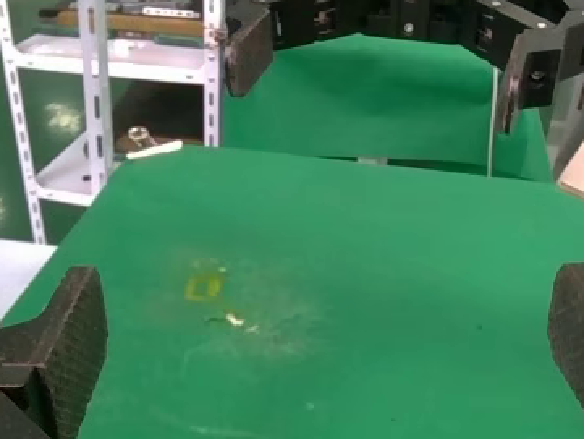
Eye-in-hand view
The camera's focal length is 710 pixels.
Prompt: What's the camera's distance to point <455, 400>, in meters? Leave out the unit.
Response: 0.535

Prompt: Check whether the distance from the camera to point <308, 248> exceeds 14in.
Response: yes

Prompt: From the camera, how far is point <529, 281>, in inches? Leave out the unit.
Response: 26.4

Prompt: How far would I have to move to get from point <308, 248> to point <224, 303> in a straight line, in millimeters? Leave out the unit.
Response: 117

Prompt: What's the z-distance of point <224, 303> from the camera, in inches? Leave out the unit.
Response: 24.1

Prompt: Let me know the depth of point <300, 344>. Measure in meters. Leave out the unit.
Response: 0.576

